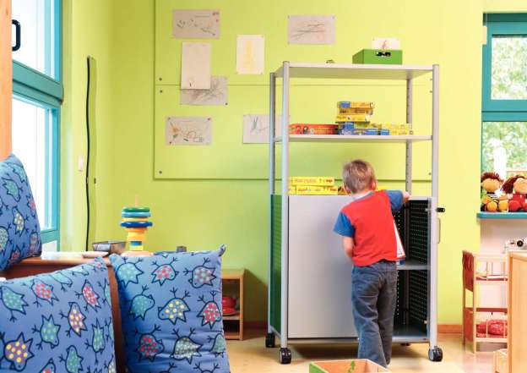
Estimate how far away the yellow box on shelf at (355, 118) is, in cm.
385.2
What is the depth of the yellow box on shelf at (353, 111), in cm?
386.3
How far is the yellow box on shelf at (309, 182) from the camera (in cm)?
382.8
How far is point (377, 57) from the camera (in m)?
3.906
